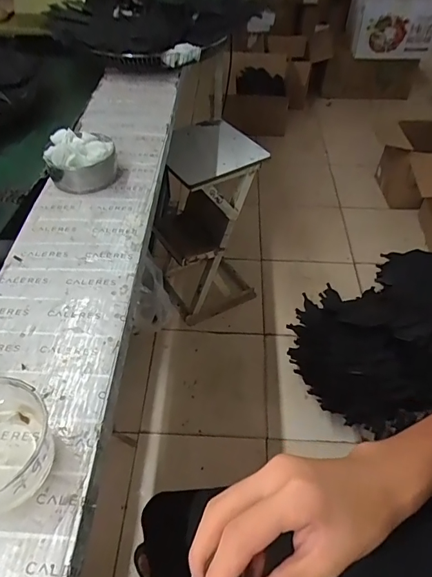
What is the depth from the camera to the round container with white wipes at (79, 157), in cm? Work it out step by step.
Edges: (43, 159), (116, 159)
Real size across the line of sight ≈ 12.9 cm
Apparent size = 116 - 43 = 73 px
Focal length ≈ 430 px
Depth = focal length × real size / apparent size = 430 × 12.9 / 73 = 76.0 cm
